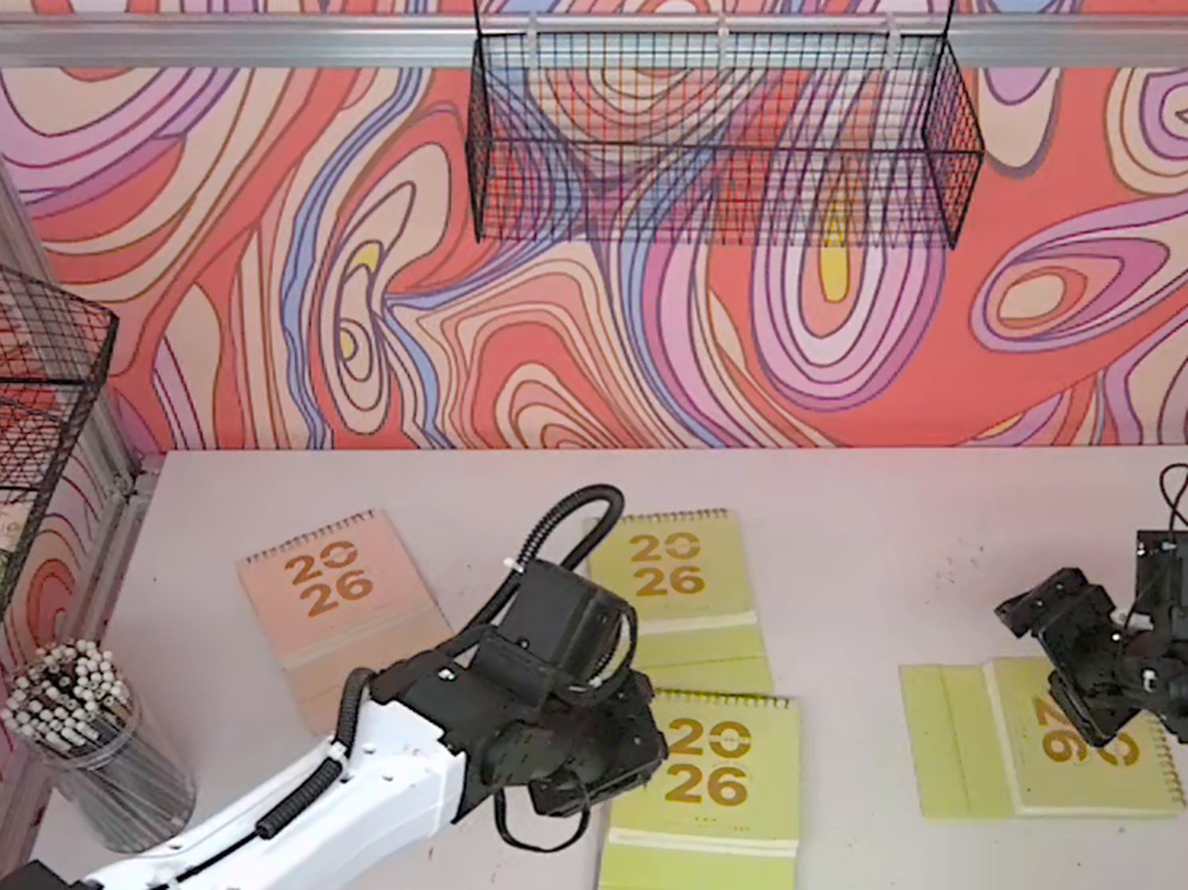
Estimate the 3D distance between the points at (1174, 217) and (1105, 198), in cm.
6.9
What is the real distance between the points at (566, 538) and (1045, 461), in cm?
52.4
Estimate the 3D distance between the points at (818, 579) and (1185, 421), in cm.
46.4
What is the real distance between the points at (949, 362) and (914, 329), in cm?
5.7
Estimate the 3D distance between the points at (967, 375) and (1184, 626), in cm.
50.4
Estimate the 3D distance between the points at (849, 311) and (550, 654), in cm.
62.7
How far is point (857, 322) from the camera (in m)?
1.15
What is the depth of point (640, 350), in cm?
116.9
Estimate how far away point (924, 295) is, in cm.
112.2
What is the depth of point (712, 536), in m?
1.15
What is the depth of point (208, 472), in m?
1.25
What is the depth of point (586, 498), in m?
0.69
